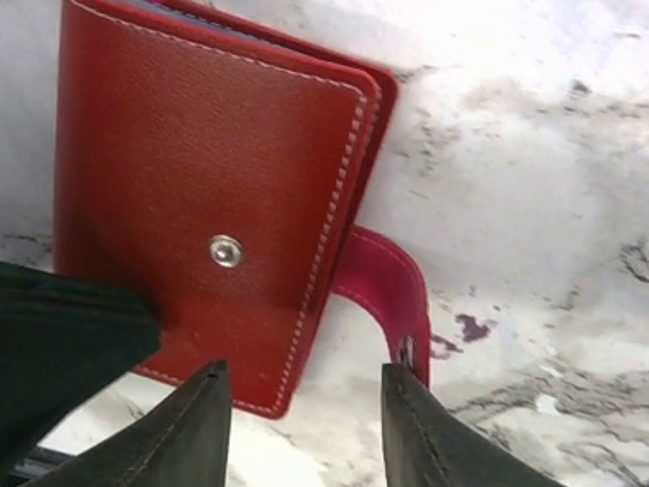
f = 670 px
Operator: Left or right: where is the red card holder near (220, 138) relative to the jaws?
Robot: left
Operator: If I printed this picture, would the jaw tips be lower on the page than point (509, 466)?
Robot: no
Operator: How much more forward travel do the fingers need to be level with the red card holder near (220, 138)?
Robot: 1.6 inches
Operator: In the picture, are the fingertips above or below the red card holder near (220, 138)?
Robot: below
